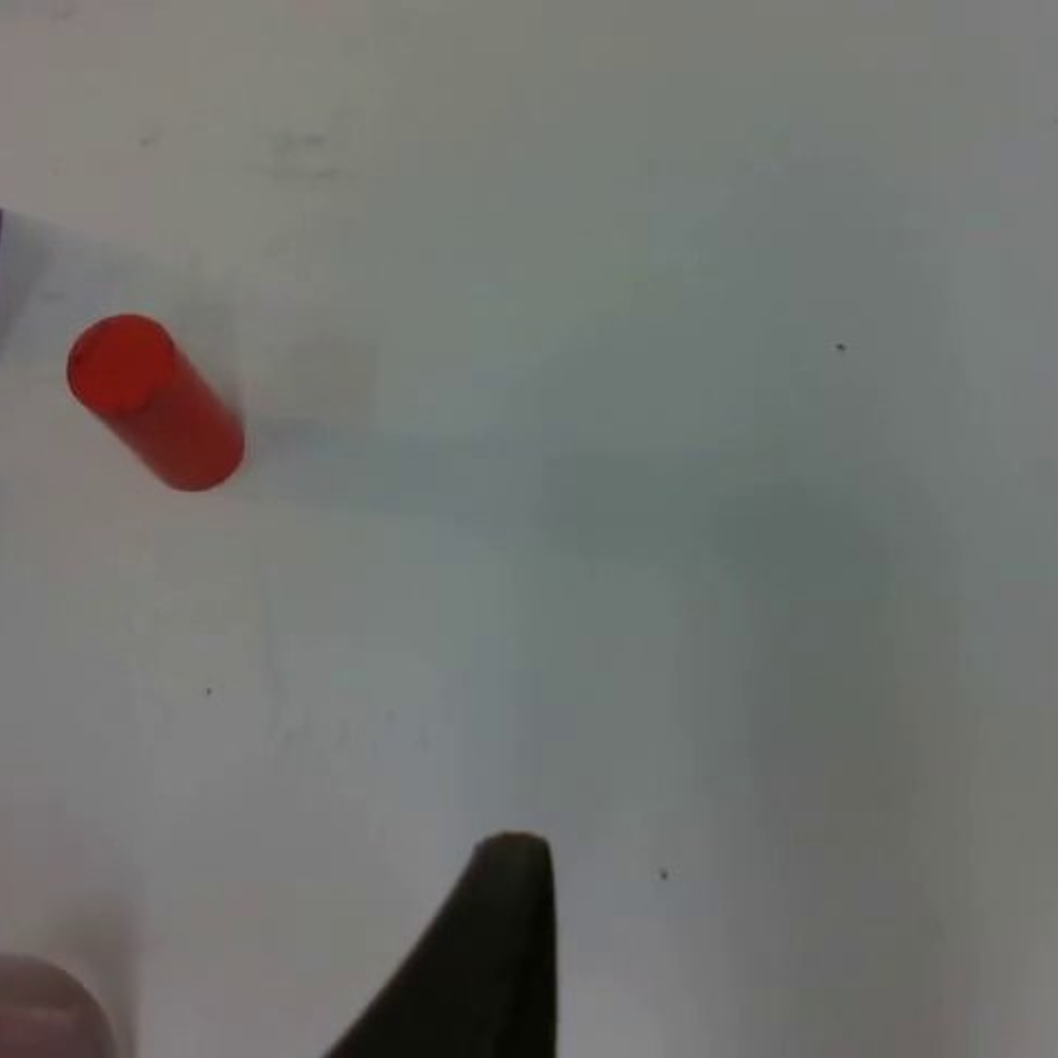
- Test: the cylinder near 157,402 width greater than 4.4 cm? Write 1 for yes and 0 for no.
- 0
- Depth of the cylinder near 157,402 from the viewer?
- It's 35.9 cm away.
